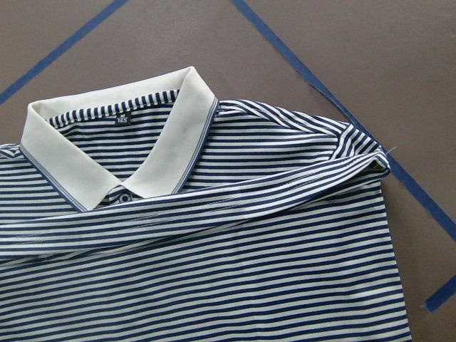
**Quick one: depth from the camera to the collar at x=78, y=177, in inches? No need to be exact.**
Somewhere near 12 inches.

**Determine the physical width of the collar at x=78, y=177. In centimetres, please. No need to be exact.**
Looks like 10 centimetres.

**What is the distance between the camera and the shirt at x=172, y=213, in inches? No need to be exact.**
It's roughly 11 inches from the lens.

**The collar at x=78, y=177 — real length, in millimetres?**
171 millimetres end to end.

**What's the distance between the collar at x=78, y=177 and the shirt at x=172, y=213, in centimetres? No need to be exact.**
About 9 centimetres, straight-line.

